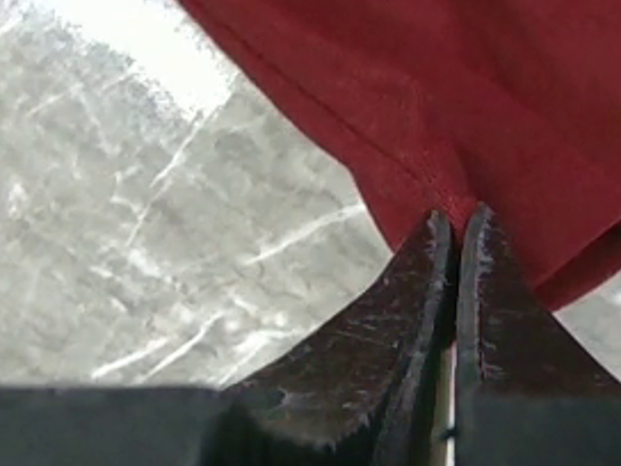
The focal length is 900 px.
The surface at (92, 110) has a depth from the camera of 26.6 centimetres.
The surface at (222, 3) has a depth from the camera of 24.3 centimetres.
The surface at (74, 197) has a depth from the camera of 27.2 centimetres.
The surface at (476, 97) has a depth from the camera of 22.7 centimetres.
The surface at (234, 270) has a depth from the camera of 26.4 centimetres.
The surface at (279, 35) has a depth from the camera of 23.8 centimetres.
